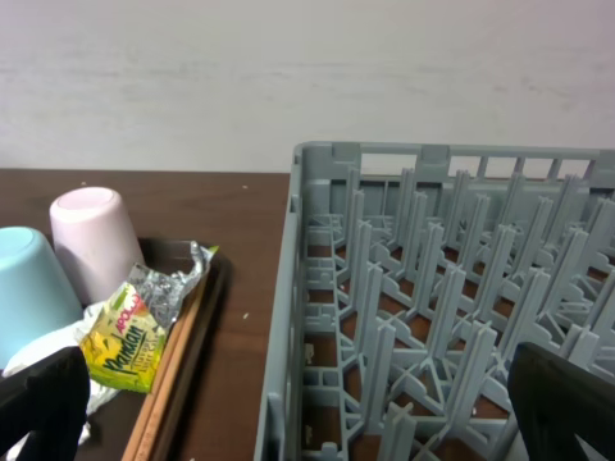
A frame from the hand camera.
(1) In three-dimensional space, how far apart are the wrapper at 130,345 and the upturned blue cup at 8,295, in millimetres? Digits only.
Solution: 86
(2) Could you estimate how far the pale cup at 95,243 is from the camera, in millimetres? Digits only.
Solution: 330
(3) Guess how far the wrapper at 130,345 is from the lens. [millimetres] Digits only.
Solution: 296
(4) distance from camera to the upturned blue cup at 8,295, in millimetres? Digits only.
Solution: 273
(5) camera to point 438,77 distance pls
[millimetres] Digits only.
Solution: 546
